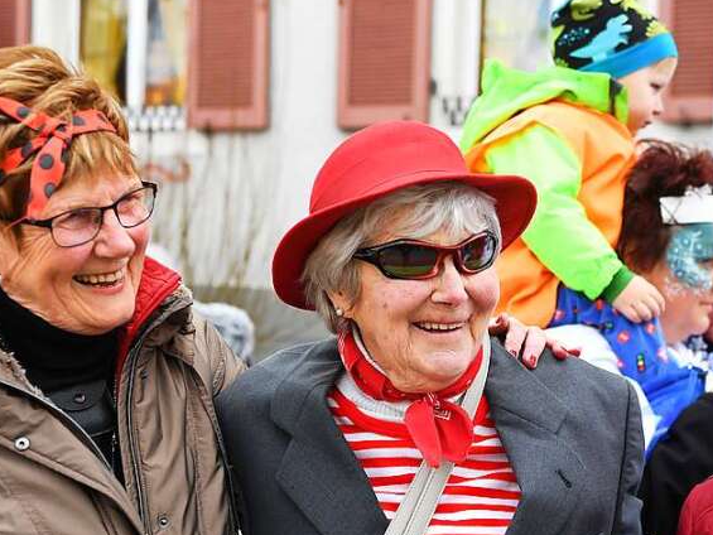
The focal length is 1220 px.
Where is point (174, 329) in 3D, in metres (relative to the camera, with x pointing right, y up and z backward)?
(-0.33, -0.11, -2.23)

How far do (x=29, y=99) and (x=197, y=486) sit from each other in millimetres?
724

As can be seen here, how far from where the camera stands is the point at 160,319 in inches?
85.7

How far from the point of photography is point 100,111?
85.2 inches

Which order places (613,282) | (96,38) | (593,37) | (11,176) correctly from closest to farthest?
(11,176) < (613,282) < (593,37) < (96,38)

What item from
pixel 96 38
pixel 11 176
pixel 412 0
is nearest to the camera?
pixel 11 176

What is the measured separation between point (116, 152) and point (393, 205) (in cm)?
49

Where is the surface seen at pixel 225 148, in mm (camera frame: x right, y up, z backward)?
(-976, 886, -9192)

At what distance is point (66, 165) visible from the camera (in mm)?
2068

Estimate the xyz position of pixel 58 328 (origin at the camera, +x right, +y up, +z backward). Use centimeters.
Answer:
(-51, -11, -212)

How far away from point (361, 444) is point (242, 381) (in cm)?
29

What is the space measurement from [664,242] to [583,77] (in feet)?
1.96

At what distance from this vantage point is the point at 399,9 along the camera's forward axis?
8.48 meters

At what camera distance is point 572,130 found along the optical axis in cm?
342

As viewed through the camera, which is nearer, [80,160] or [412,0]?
[80,160]

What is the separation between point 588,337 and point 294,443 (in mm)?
1167

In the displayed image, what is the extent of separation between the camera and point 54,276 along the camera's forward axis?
6.85ft

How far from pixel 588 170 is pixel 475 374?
4.74ft

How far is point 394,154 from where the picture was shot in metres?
2.04

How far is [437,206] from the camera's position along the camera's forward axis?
80.2 inches

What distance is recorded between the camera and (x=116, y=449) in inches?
82.9

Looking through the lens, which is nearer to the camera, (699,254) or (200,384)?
(200,384)

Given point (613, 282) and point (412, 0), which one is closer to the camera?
point (613, 282)
